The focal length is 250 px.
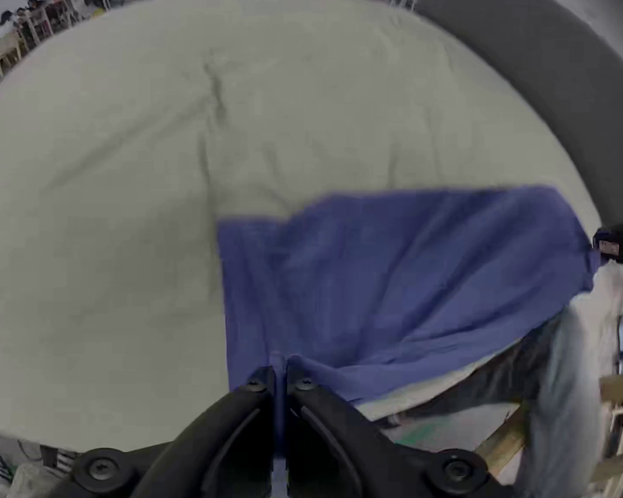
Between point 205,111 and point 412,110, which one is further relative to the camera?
point 412,110

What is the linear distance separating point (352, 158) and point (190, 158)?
17.8 cm

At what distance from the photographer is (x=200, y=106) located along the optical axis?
0.23m

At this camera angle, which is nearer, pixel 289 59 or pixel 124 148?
pixel 124 148

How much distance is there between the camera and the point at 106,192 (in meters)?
0.21

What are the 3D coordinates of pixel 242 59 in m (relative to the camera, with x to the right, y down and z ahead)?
(-0.091, -0.288, 0.293)

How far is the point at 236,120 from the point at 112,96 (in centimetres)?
20.0

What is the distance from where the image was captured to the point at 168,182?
0.722 feet

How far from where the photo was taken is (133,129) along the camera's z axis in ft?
0.70

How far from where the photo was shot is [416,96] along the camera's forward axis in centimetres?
33.6

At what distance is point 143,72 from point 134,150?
0.17 metres

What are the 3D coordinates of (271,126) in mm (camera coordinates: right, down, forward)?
(-41, -137, 252)

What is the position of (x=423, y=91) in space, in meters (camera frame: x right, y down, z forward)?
(0.202, -0.270, 0.351)

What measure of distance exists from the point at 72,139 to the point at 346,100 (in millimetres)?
353

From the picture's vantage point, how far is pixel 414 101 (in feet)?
1.07

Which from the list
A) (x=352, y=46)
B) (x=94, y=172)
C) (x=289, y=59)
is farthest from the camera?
(x=352, y=46)

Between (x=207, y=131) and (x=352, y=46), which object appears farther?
(x=352, y=46)

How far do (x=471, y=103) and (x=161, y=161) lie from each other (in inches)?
22.19

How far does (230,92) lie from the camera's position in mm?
252

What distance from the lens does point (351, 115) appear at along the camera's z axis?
10.99 inches

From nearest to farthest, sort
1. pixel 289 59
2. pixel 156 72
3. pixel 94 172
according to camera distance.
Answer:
pixel 94 172 → pixel 156 72 → pixel 289 59

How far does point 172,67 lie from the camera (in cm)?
26.3

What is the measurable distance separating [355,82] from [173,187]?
28.7cm
